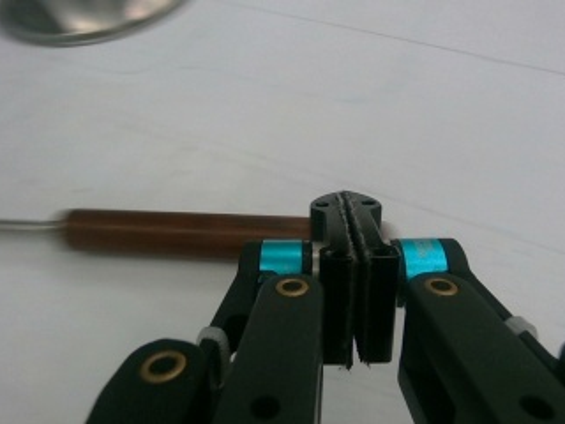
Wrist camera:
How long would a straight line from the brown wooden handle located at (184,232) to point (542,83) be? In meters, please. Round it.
That's roughly 0.20 meters.
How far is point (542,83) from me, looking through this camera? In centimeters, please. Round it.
20 centimeters.
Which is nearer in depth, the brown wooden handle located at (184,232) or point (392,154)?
The brown wooden handle located at (184,232) is nearer the lens.
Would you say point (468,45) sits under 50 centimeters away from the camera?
Yes.
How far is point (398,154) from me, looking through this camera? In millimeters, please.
It's 177 millimeters away.
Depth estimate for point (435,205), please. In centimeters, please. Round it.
Close to 16 centimeters.
